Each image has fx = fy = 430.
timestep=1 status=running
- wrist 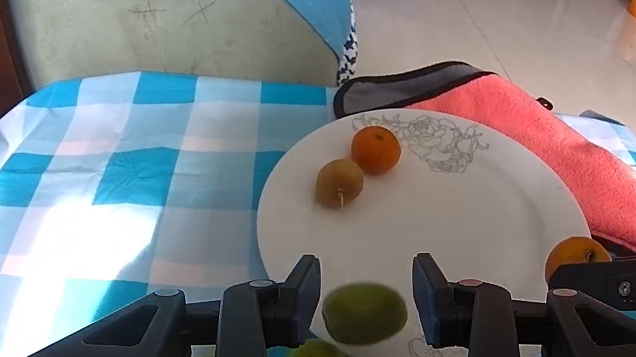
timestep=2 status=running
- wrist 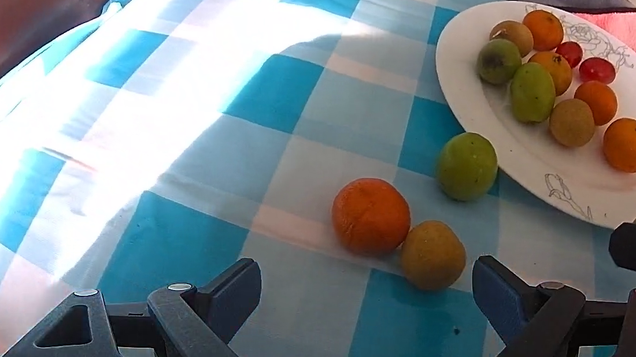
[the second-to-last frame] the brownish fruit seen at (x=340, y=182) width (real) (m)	0.03
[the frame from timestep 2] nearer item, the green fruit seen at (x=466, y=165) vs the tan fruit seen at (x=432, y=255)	tan fruit
